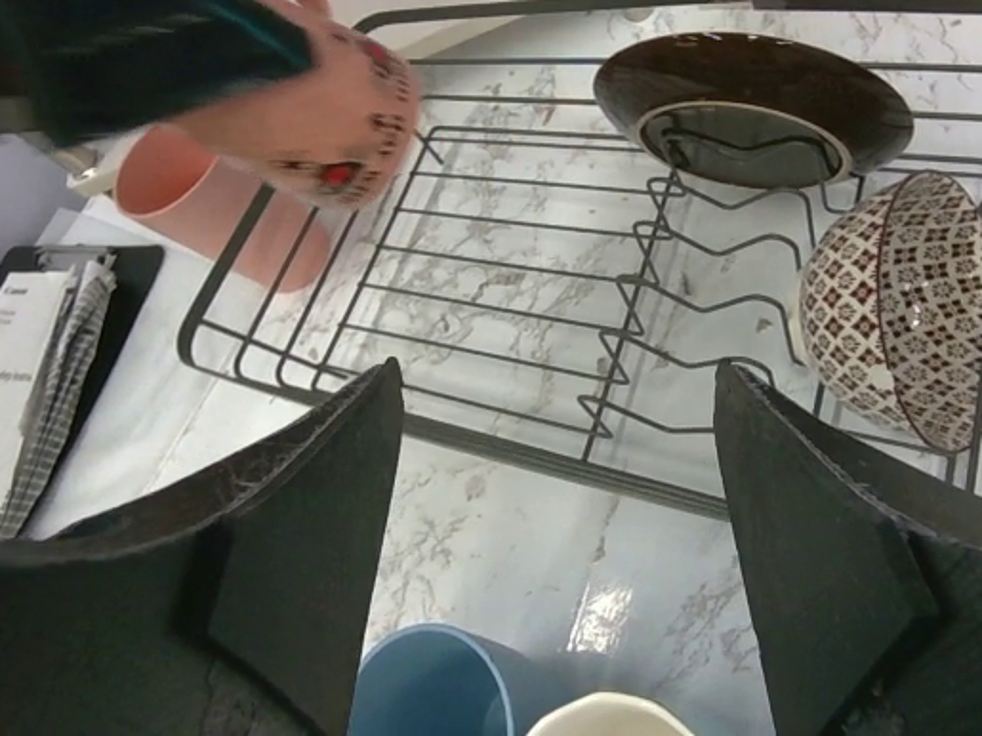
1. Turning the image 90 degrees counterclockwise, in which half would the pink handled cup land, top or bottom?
bottom
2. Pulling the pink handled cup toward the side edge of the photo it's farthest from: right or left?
right
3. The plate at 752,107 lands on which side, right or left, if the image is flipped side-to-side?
left
